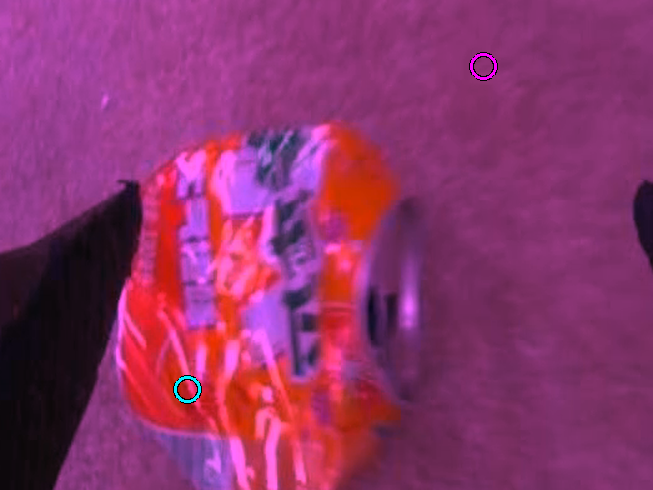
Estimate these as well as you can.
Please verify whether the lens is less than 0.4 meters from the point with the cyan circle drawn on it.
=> yes
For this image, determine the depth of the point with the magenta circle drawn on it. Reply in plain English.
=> Somewhere near 0.236 meters.
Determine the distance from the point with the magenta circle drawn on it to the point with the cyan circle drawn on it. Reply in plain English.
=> About 0.144 meters, straight-line.
